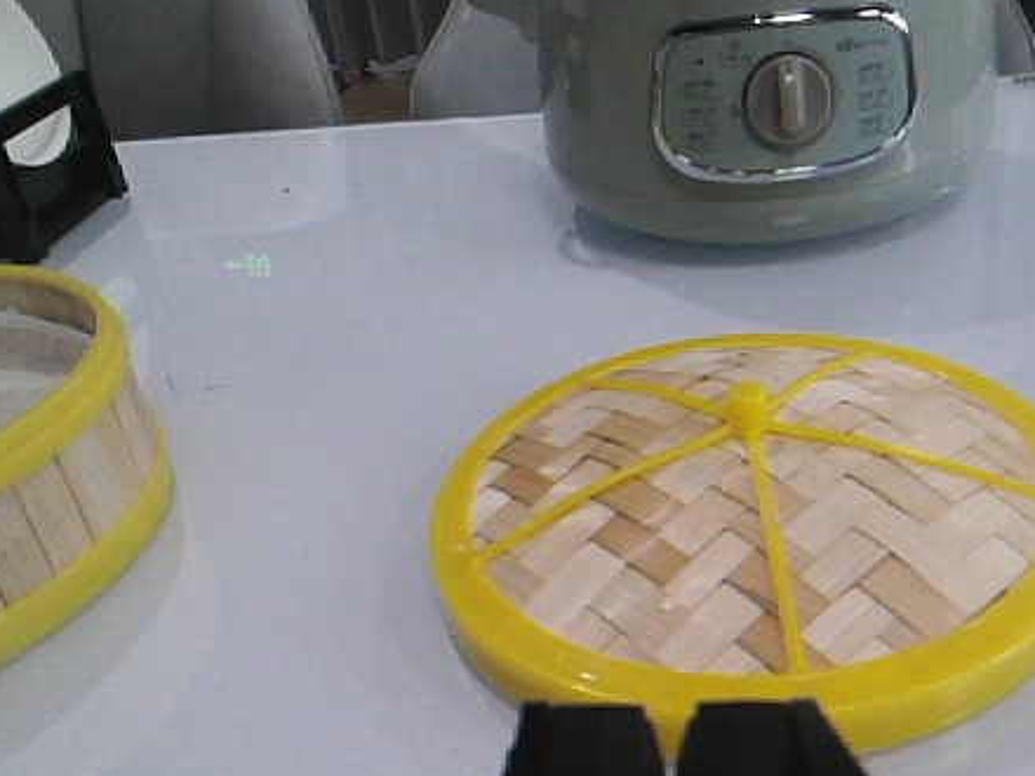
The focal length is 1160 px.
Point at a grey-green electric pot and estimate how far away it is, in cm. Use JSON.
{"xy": [746, 90], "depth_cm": 52.3}
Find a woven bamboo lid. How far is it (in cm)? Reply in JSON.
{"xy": [845, 525], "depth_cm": 34.5}
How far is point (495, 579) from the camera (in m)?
0.36
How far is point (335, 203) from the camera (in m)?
0.72
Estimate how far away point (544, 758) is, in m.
0.10
